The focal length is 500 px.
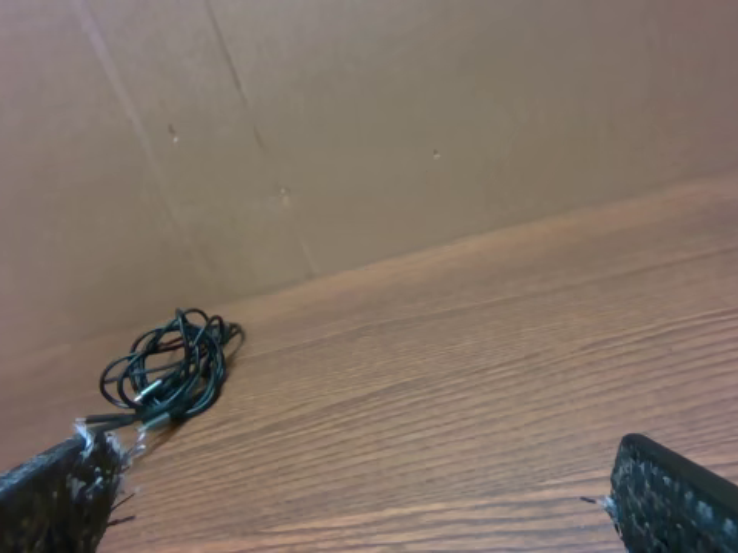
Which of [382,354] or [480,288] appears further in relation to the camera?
[480,288]

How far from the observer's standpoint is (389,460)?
1.120 feet

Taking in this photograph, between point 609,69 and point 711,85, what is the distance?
0.367 feet

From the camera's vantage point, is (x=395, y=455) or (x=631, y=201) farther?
(x=631, y=201)

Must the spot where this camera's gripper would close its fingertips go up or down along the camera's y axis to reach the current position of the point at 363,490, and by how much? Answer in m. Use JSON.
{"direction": "down", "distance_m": 0.106}

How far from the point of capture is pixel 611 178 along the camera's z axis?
581 mm

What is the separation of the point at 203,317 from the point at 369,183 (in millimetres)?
276

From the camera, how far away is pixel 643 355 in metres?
0.352

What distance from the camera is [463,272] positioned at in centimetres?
54.4

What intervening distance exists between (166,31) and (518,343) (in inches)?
19.33

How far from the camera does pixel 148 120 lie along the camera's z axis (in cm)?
58.6

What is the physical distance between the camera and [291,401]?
43.5 cm

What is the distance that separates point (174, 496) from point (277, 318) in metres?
0.244

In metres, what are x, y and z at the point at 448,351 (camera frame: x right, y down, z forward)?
(0.068, 0.064, 0.428)

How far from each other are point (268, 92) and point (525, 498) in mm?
483

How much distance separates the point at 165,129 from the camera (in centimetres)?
58.9

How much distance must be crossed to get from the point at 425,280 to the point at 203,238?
0.296 meters

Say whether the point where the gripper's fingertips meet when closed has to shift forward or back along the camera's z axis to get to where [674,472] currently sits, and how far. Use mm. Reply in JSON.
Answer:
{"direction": "back", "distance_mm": 19}

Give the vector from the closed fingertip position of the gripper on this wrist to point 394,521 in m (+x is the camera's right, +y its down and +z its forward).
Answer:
(0.015, 0.112, 0.202)

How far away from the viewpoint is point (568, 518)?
0.265 m

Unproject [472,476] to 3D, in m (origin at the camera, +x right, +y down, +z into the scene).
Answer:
(0.064, 0.124, 0.308)

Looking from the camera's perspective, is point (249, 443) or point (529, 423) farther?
point (249, 443)

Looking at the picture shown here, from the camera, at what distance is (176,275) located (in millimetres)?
673

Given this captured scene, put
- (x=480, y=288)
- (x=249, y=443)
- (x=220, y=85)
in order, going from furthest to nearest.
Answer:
(x=220, y=85) → (x=480, y=288) → (x=249, y=443)

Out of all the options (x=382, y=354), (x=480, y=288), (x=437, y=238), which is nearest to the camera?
(x=382, y=354)

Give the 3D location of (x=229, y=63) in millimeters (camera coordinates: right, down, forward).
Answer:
(-155, -237, 553)

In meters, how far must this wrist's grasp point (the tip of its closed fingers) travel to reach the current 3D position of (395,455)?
0.265
